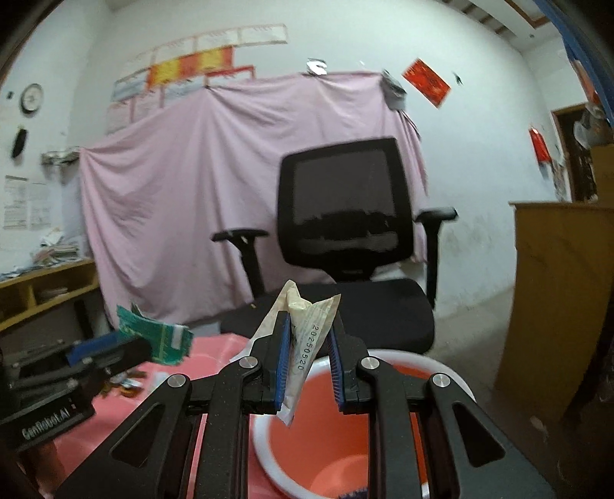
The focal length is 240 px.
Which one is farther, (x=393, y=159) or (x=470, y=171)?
(x=470, y=171)

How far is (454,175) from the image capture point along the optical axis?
1208mm

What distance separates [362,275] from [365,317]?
14.82 inches

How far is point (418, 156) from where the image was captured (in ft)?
3.666

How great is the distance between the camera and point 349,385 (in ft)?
0.233

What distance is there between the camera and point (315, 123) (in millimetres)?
1056

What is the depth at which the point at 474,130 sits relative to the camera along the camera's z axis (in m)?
1.209

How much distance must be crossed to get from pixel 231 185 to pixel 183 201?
0.248 meters

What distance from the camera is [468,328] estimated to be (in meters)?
1.138

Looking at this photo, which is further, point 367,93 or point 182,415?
point 367,93

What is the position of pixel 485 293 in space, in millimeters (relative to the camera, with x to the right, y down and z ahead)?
(1342, 280, 1363)

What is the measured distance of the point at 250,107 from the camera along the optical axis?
0.990 m

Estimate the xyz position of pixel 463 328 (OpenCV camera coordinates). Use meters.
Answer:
(0.968, 0.442, 1.152)

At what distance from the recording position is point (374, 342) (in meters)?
0.380

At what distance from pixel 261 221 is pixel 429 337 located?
2.859 feet

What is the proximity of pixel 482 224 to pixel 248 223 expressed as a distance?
4.948ft

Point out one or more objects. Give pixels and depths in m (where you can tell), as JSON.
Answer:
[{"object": "green wrapper", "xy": [157, 338], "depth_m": 0.127}, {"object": "white paper wrapper", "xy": [307, 338], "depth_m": 0.107}, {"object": "wooden cabinet", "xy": [557, 292]}]

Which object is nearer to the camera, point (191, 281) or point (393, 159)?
point (393, 159)
